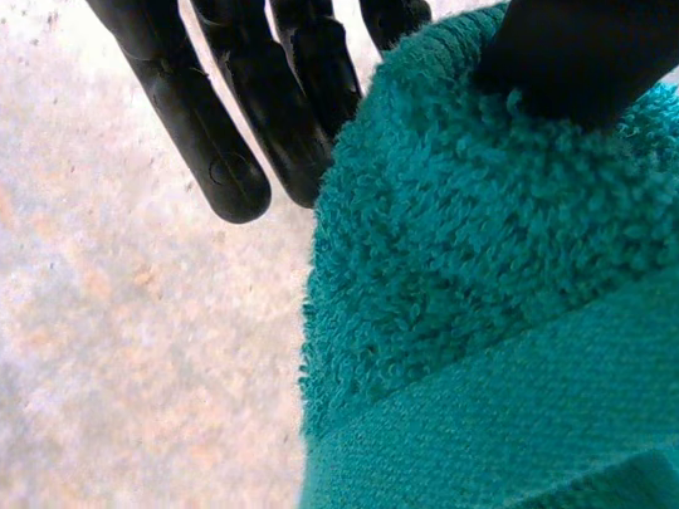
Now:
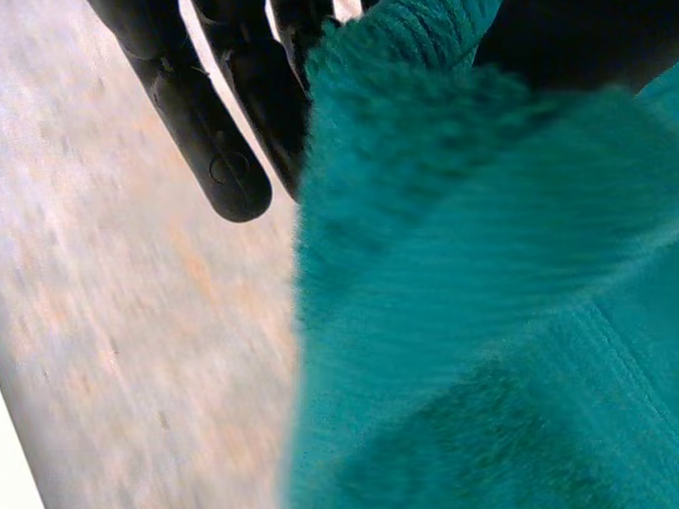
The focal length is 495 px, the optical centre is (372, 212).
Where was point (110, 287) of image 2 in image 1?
out of view
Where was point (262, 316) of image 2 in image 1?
[61, 243]
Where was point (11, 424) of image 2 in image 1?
out of view
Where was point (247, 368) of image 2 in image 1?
[48, 284]
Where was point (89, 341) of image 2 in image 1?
out of view
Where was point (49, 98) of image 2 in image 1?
out of view
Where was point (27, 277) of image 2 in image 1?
out of view
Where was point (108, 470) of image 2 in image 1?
out of view
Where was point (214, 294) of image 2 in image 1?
[16, 224]
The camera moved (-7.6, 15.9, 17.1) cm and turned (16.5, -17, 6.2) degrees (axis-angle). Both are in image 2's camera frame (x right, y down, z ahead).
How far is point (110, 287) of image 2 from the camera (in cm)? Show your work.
Same point in image 1: out of view, so can't triangulate
Estimated depth ≈ 53.0 cm
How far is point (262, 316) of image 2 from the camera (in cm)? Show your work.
Same point in image 1: (61, 243)
Lens distortion: small
Without the rotation = (61, 243) rotated by (-16.5, 17, -6.2) degrees = (237, 405)
Shift in y = 405 - 316 = 89 px
Pixels from centre = 405 - 212 = 193 px
Depth = (focal length × move down - pixels from centre × move ahead) / shift = (495 × 15.9 - 193 × 17.1) / 89 = (7870.5 - 3300.3) / 89 = 4570.2 / 89 = 51.4 cm
